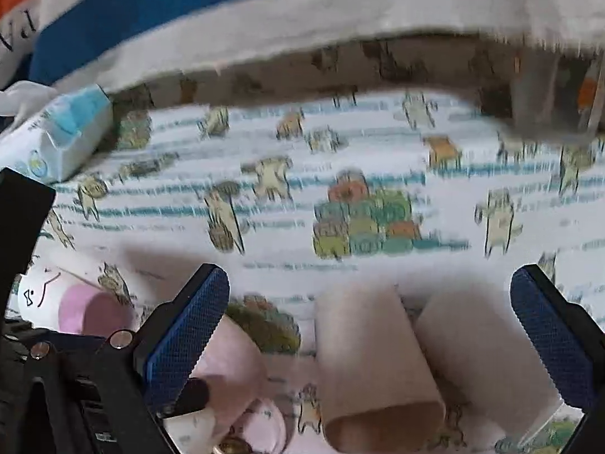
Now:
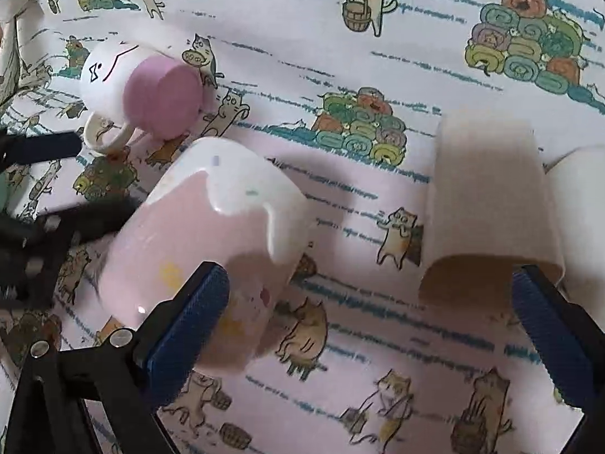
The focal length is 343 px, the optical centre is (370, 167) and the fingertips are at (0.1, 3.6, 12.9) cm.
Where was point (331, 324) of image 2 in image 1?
out of view
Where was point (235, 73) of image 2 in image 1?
[144, 294]
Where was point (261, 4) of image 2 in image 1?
[148, 238]
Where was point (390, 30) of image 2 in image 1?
[251, 245]
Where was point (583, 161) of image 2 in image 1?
[444, 303]
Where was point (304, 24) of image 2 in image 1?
[185, 251]
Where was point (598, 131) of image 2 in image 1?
[456, 264]
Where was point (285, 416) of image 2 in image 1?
out of view
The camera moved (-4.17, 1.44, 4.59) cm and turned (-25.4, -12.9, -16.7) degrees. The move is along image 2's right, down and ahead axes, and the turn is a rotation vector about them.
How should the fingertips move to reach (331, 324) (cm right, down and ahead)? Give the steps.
Same point in image 1: out of view, so can't triangulate
Depth ~ 17.4 cm
Right of the camera ~ -2.1 cm
Down from the camera ~ 8.6 cm
Offset = (right, down, depth) - fingertips = (-2.1, 8.6, 17.4) - (0.1, 3.6, 12.9) = (-2.2, 5.0, 4.5) cm
Is that point where the fingertips would close? no
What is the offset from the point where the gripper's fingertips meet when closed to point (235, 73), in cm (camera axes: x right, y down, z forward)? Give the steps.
Same point in image 1: (144, 294)
Lens distortion: too large to triangulate
Depth ~ 26.3 cm
Right of the camera ~ -11.2 cm
Down from the camera ~ -7.9 cm
Offset = (right, down, depth) - fingertips = (-11.2, -7.9, 26.3) - (0.1, 3.6, 12.9) = (-11.3, -11.5, 13.4) cm
Is that point where the fingertips would close? no
